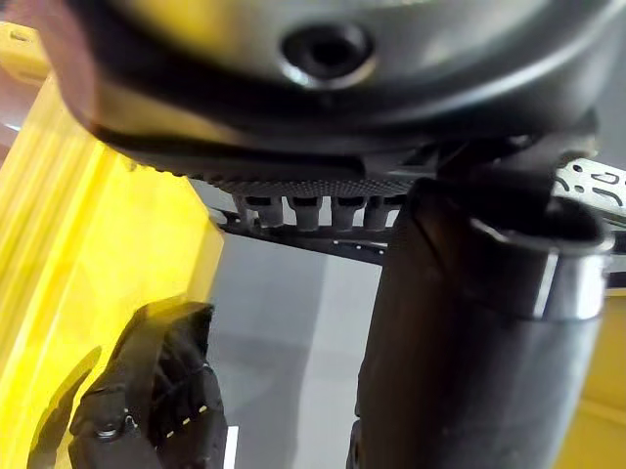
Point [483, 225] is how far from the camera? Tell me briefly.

Point [483, 225] is at a depth of 5 cm.

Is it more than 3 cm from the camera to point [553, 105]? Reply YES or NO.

YES

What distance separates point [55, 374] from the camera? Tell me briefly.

Seen from the camera, point [55, 374] lies at a depth of 19 cm.

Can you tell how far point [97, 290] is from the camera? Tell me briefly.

The z-distance from the camera to point [97, 290] is 21 cm.

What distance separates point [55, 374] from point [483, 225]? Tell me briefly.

Measured in 3D, the distance from point [55, 374] to point [483, 225] is 26 cm.

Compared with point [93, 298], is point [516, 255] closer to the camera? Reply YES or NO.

YES

